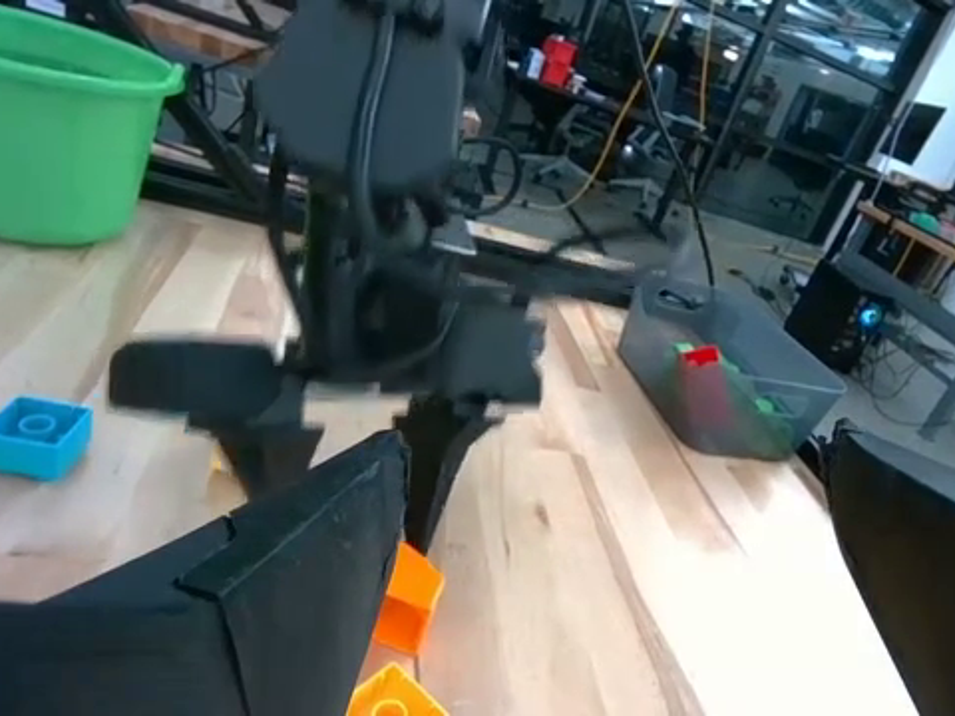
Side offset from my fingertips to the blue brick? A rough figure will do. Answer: 0.26 meters to the left
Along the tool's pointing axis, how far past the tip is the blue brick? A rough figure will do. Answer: 0.16 meters
